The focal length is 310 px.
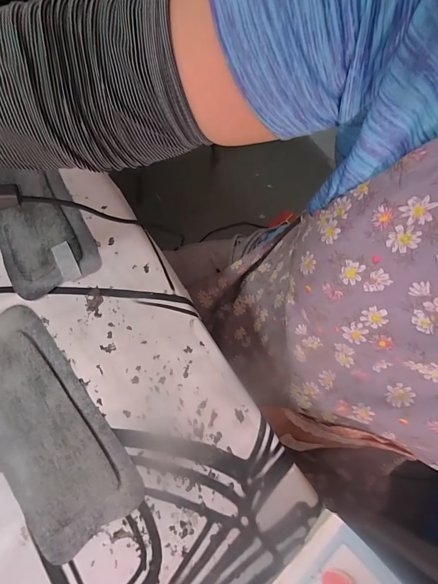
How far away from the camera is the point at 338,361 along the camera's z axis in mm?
317

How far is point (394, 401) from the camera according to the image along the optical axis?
28.5 centimetres

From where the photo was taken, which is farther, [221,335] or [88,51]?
[221,335]

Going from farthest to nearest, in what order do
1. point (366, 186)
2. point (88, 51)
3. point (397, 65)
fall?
point (366, 186), point (88, 51), point (397, 65)

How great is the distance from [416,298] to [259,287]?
25.0 cm

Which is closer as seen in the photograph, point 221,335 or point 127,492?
point 127,492

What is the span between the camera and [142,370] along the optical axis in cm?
30.8

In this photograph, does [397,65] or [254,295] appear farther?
[254,295]

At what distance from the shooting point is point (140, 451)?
0.282 m

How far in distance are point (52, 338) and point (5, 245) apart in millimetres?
131

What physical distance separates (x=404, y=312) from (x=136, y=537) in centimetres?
28.9

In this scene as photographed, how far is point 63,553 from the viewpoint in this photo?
24.4 cm

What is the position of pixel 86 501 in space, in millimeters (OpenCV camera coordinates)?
(-118, 186, 259)

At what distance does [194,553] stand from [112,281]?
10.62 inches

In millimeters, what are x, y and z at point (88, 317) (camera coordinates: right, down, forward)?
(-143, 28, 322)

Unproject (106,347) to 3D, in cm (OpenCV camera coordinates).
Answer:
(-11.9, 5.9, 31.3)

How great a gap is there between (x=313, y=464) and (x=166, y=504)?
0.266 metres

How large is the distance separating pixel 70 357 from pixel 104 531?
16.0 cm

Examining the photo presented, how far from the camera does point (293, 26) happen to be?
0.535 ft

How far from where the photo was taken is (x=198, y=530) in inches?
10.39

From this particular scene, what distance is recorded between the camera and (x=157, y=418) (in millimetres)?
295

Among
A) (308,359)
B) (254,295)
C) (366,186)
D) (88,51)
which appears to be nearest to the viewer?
(88,51)

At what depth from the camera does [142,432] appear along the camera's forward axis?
0.289 meters
